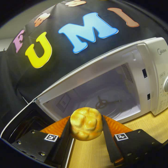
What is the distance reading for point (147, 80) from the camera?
5.04 inches

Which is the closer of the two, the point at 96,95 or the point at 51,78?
the point at 96,95

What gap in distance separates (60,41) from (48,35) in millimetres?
143

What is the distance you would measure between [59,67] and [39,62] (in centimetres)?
20.0

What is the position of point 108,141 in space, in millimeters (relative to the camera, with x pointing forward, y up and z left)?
(60, -75, -27)

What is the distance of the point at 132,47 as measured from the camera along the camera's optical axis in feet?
0.339

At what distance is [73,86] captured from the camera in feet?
0.537

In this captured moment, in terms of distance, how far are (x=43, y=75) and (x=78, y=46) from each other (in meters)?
0.373

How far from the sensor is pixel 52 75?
0.555 metres

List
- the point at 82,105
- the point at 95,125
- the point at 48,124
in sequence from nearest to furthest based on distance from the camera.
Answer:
the point at 95,125, the point at 48,124, the point at 82,105

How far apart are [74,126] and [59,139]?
0.048 m

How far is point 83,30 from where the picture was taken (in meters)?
0.392

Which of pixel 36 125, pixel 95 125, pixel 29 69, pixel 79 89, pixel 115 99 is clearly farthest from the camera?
pixel 29 69

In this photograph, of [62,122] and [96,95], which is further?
[96,95]

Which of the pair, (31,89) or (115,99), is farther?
(31,89)

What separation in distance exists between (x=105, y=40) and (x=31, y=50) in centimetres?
62.2

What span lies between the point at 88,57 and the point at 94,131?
473 mm

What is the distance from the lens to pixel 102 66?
0.449 ft

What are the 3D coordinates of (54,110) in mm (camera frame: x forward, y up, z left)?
(243, -107, 106)

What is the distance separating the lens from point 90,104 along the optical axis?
1.223 feet

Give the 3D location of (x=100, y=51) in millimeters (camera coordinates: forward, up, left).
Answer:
(439, 243, -104)

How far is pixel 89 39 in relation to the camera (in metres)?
0.419

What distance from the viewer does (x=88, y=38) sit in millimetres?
417
